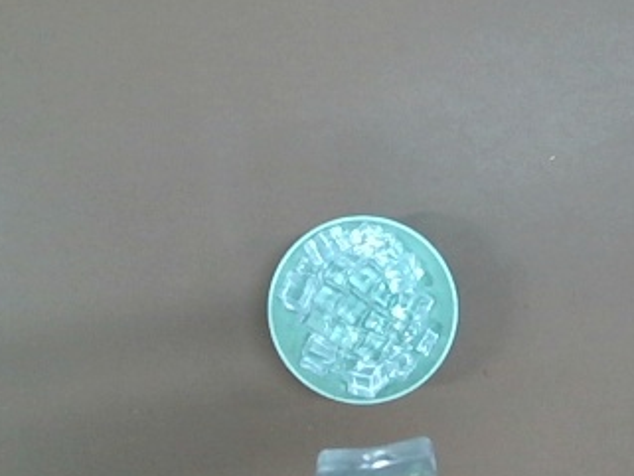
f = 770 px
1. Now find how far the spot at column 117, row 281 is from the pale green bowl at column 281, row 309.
14.0 centimeters
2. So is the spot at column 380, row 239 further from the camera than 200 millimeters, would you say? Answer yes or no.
yes
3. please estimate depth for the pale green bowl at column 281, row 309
55.9 centimeters
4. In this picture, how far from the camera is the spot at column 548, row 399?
57.7 centimeters
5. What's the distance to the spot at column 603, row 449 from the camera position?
57.3 centimeters
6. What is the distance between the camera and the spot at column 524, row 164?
57.0 centimeters
